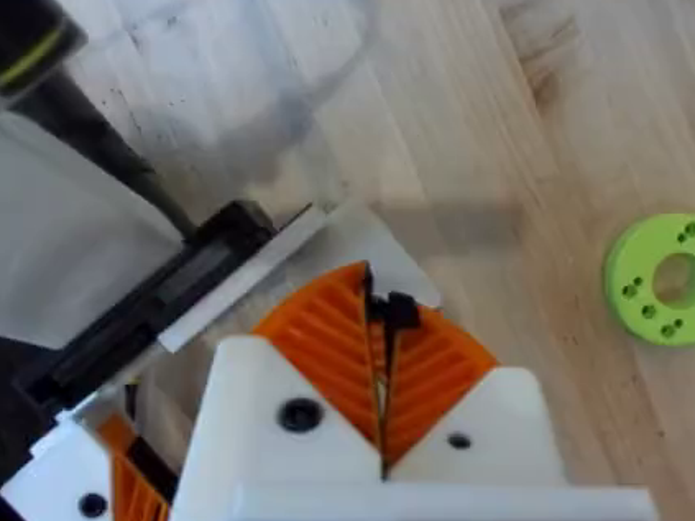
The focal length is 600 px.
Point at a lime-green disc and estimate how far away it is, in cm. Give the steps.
Pixel: (677, 321)
Edge pixels: (674, 214), (674, 345)
Apparent span = 345 - 214 = 131 px
Real span: about 8.7 cm
Distance = focal length * real span / apparent span = 600 * 8.7 / 131 = 39.8 cm
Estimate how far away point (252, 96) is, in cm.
39.3
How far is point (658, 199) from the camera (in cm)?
40.9
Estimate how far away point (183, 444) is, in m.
0.411
